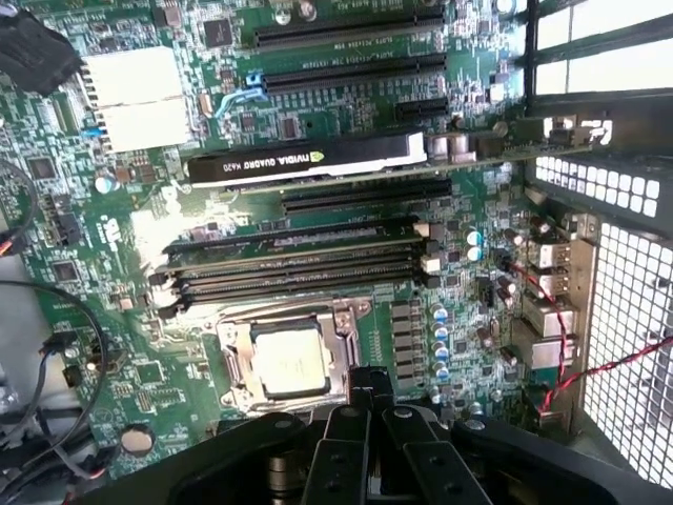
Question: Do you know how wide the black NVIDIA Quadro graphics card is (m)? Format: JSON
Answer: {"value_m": 0.013}

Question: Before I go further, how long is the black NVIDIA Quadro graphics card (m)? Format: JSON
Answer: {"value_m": 0.088}

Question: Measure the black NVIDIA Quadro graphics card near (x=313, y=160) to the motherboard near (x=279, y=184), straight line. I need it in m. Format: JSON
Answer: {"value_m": 0.016}

